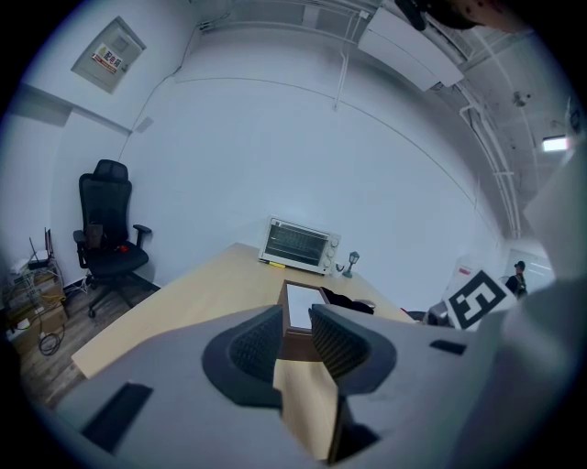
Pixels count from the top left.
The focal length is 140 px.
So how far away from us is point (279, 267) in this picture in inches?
30.1 in.
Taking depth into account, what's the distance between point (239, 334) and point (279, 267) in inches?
28.3 in.
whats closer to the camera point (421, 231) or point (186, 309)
Point (186, 309).
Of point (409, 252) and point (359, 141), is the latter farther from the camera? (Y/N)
N.
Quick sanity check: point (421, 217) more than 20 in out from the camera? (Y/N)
Y.
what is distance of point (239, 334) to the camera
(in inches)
2.4 in.
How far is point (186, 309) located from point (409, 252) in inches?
63.1 in.
